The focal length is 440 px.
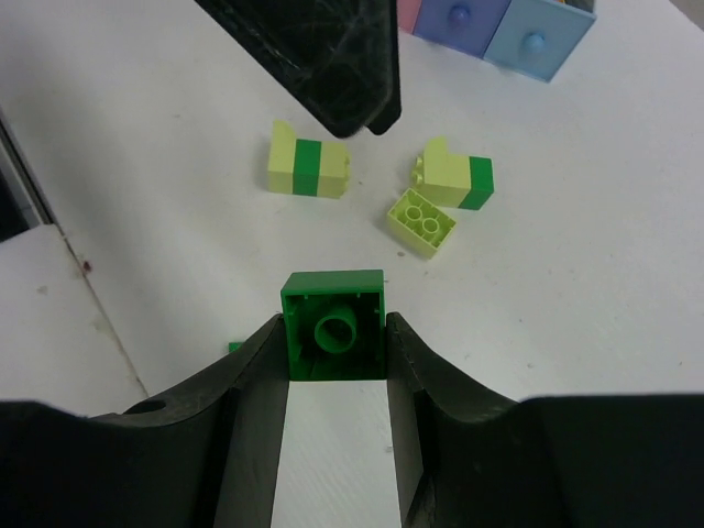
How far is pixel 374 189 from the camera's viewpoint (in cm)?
36.3

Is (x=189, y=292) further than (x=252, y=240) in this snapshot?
No

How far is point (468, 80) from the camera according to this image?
1.391 ft

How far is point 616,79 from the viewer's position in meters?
0.456

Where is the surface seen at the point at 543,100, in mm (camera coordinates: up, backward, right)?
(166, -429, 189)

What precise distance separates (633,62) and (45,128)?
1.892 ft

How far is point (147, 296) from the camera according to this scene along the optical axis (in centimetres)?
30.5

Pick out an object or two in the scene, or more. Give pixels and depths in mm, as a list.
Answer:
- lime brick (420, 220): 335 mm
- dark green brick (332, 326): 142 mm

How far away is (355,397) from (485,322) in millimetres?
116

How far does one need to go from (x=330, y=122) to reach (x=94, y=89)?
0.375 metres

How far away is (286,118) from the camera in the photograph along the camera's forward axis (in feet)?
1.236

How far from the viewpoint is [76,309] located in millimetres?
294

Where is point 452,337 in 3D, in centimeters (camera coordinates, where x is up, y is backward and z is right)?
(-5.3, -32.6, 7.4)

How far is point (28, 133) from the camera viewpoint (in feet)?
1.106

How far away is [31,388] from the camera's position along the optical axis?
272mm

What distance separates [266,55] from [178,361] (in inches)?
10.30

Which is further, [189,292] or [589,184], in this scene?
[589,184]

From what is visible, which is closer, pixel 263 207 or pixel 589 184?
pixel 263 207
